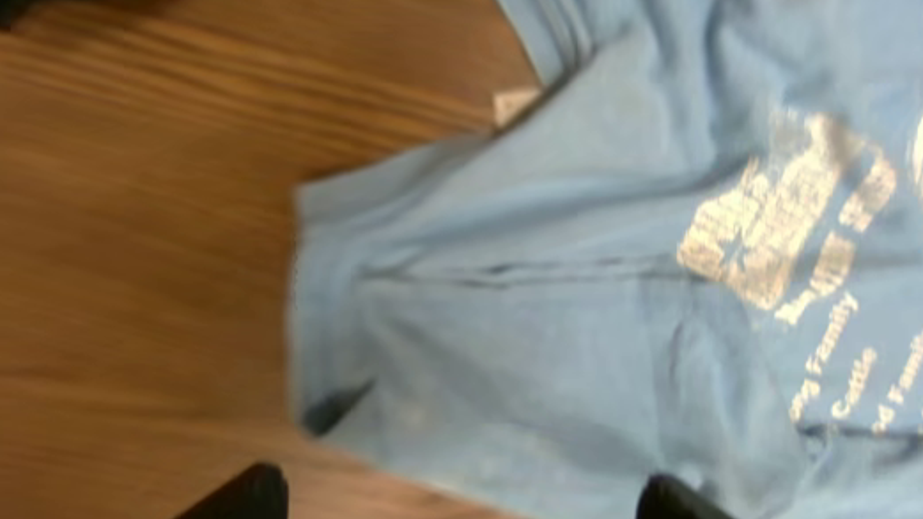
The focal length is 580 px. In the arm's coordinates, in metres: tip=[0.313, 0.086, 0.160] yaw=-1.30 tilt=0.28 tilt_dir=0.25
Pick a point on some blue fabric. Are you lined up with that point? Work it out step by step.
Blue fabric: at (686, 282)
Spot straight below the gripper: (462, 301)
Offset right in the image: about 0.099 m
Offset up in the image: about 0.010 m
Image right, in the arm's axes = (cos(yaw), sin(yaw)) = (cos(-1.30), sin(-1.30)) = (0.267, -0.964)
Image up, in the arm's axes = (-sin(yaw), cos(yaw)) = (0.964, 0.267)
Move = offset right * image right + offset up * image up = 0.099 * (0.267, -0.964) + 0.010 * (0.964, 0.267) = (0.036, -0.093) m
Target = tip + move = (0.313, 0.086) + (0.036, -0.093) = (0.349, -0.007) m
Distance to move = sqrt(0.036^2 + (-0.093)^2) = 0.100 m
Lined up (within 0.02 m)? 0.100 >= 0.02, so no
